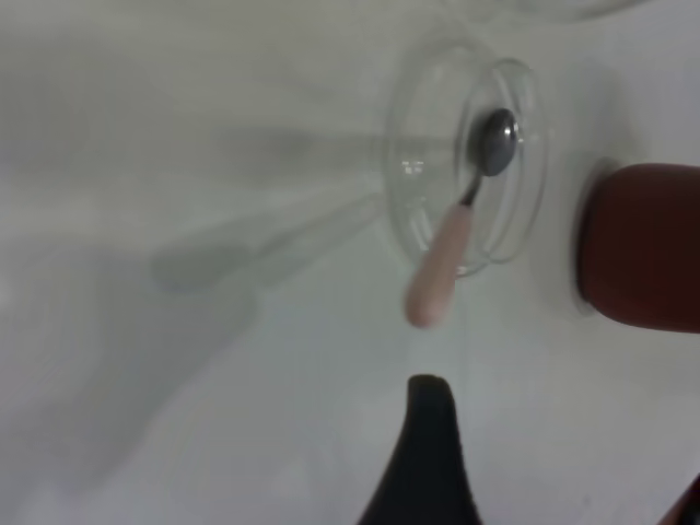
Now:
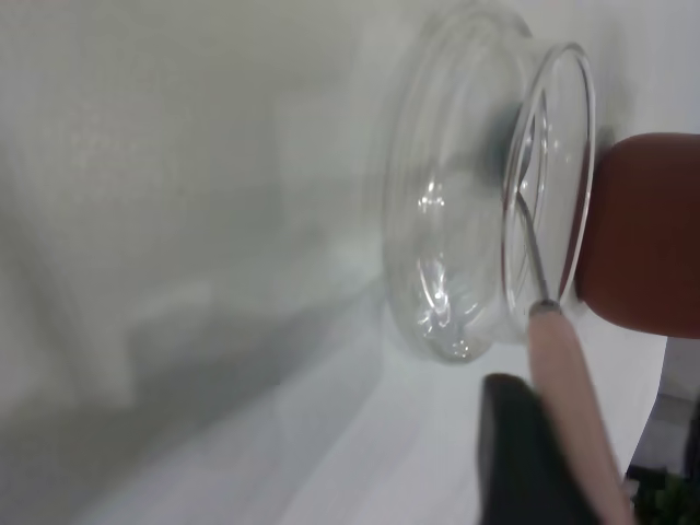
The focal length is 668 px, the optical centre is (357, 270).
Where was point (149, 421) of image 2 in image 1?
[241, 229]
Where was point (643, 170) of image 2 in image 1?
[633, 189]
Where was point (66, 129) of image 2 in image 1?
[217, 60]
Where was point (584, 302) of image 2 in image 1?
[589, 303]
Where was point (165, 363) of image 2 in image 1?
[252, 200]
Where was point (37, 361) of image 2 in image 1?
[193, 169]
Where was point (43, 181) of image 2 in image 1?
[205, 82]
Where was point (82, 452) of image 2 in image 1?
[207, 227]
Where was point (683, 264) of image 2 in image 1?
[661, 262]
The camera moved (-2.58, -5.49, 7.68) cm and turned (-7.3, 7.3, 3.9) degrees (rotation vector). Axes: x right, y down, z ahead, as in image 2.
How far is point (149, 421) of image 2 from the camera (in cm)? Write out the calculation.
Match in image 1: (241, 229)
Lens distortion: small
With the camera's turn undone = (241, 229) rotated by (7.3, -7.3, -3.9) degrees = (143, 151)
Disparity in y = 151 - 421 = -270 px
Pixels from centre = 151 - 270 = -119 px
Depth = (focal length * move down - pixels from centre * move ahead) / disparity = (668 * (-5.49) - (-119) * 7.68) / (-270) = (-3667.32 - (-913.92)) / (-270) = -2753.4 / (-270) = 10.2 cm
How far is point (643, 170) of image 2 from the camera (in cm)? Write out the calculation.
Match in image 1: (633, 189)
Lens distortion: small
With the camera's turn undone = (633, 189) rotated by (7.3, -7.3, -3.9) degrees = (535, 91)
Disparity in x = 535 - 643 = -108 px
Pixels from centre = 535 - 357 = 178 px
Depth = (focal length * move right - pixels from centre * move ahead) / disparity = (668 * (-2.58) - 178 * 7.68) / (-108) = (-1723.44 - 1367.04) / (-108) = -3090.48 / (-108) = 28.6 cm
